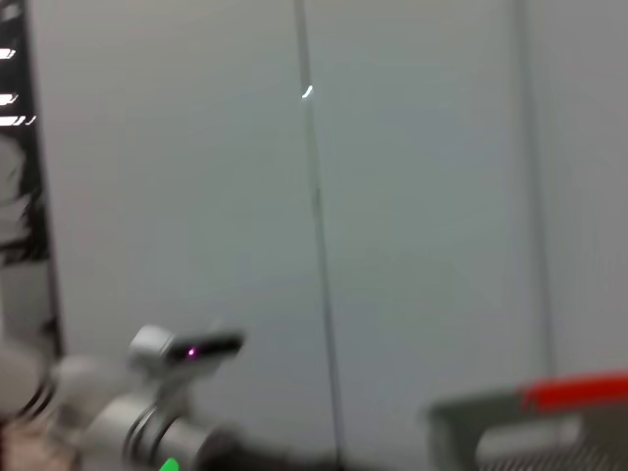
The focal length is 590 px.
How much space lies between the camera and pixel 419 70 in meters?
0.831

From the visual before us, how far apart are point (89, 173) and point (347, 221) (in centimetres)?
37.2

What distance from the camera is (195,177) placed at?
85.1 centimetres

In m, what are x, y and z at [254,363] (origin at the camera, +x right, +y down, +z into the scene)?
(-0.097, 0.187, 0.877)

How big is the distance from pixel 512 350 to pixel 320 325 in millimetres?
291

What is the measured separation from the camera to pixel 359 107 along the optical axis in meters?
0.857

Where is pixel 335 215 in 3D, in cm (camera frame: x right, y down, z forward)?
(2.2, -3.2, 86.8)

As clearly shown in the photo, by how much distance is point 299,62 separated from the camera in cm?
84.8

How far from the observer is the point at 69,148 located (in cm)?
84.1

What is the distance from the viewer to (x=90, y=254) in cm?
84.9

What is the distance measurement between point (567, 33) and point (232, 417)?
691mm

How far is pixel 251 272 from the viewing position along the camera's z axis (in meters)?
0.866

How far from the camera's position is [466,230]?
2.887ft

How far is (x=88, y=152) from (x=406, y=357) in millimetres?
546

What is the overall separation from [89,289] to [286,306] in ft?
0.920

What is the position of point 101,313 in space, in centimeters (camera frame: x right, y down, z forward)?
(-31.3, 11.0, 85.7)

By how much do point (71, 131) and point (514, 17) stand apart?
24.08 inches

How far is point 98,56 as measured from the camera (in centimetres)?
83.8
